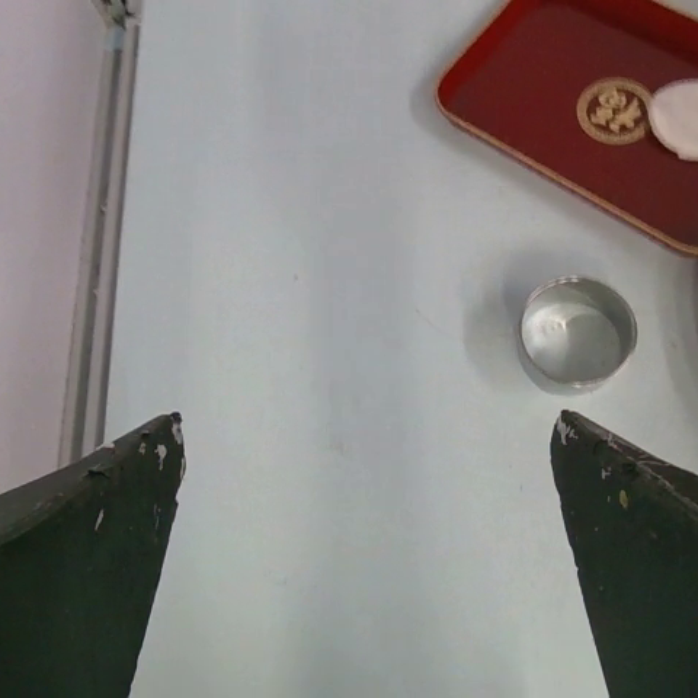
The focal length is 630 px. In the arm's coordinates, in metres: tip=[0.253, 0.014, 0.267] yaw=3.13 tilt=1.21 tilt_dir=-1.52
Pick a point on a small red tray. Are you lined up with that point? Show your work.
Small red tray: at (559, 44)
Spot straight below the gripper: (443, 515)
Gap right in the picture ≈ 0.107 m
Gap up in the picture ≈ 0.352 m
Picture right, in the arm's axes = (cos(yaw), sin(yaw)) = (cos(3.13), sin(3.13)) = (-1.000, 0.012)
Picture up, in the arm's axes = (-sin(yaw), cos(yaw)) = (-0.012, -1.000)
Move = gap right × picture right + gap up × picture up = 0.107 × (-1.000, 0.012) + 0.352 × (-0.012, -1.000) = (-0.111, -0.351) m
New position = tip + move = (0.253, 0.014) + (-0.111, -0.351) = (0.142, -0.337) m
Length of the move = √((-0.111)² + (-0.351)²) = 0.368 m
Lined up (within 0.02 m)? 0.368 ≥ 0.02, so no
